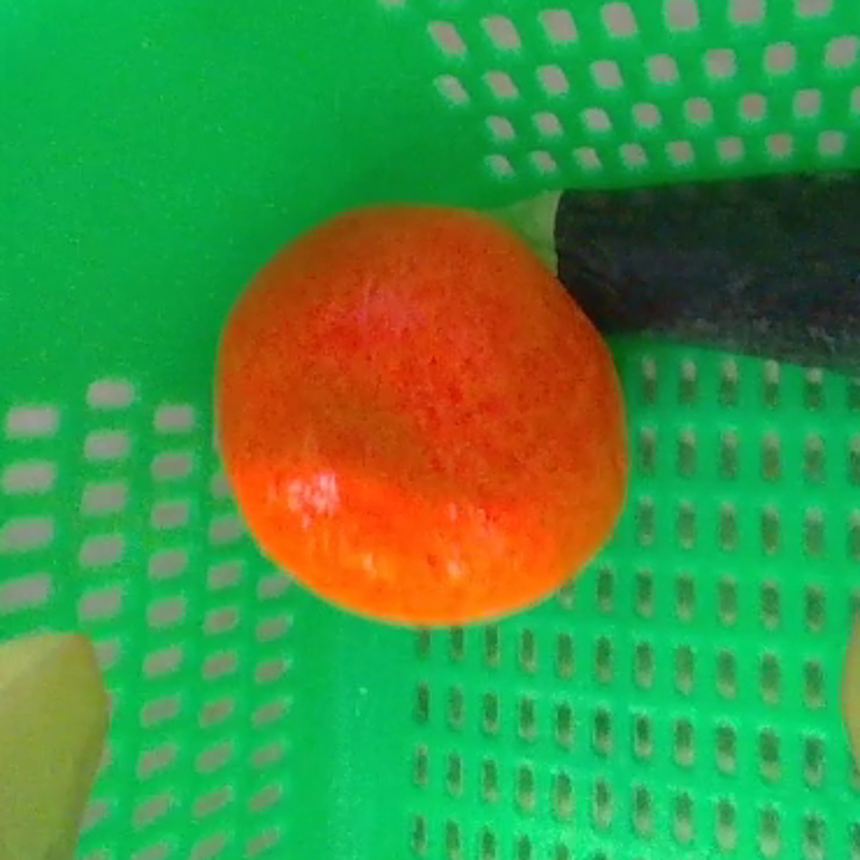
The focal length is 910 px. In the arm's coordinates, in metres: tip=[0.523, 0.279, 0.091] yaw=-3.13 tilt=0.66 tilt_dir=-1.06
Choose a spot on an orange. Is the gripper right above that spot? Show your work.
Orange: pixel (419, 410)
Spot straight below the gripper: (556, 604)
Error right in the picture ≈ -0.011 m
Error up in the picture ≈ 0.027 m
Picture right, in the arm's axes = (cos(yaw), sin(yaw)) = (cos(-3.13), sin(-3.13)) = (-1.000, -0.012)
Picture up, in the arm's axes = (-sin(yaw), cos(yaw)) = (0.012, -1.000)
Move = error right × picture right + error up × picture up = -0.011 × (-1.000, -0.012) + 0.027 × (0.012, -1.000) = (0.011, -0.027) m
Goal = tip + move = (0.523, 0.279) + (0.011, -0.027) = (0.534, 0.252) m
Length of the move = √(0.011² + (-0.027)²) = 0.029 m
Lined up (within 0.02 m)? 0.029 ≥ 0.02, so no
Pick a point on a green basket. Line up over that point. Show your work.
Green basket: pixel (98, 8)
Spot straight below the gripper: (556, 604)
Error right in the picture ≈ -0.036 m
Error up in the picture ≈ 0.071 m
Picture right, in the arm's axes = (cos(yaw), sin(yaw)) = (cos(-3.13), sin(-3.13)) = (-1.000, -0.012)
Picture up, in the arm's axes = (-sin(yaw), cos(yaw)) = (0.012, -1.000)
Move = error right × picture right + error up × picture up = -0.036 × (-1.000, -0.012) + 0.071 × (0.012, -1.000) = (0.037, -0.071) m
Goal = tip + move = (0.523, 0.279) + (0.037, -0.071) = (0.560, 0.208) m
Length of the move = √(0.037² + (-0.071)²) = 0.080 m
Lined up before the move (within 0.02 m)? 0.080 ≥ 0.02, so no
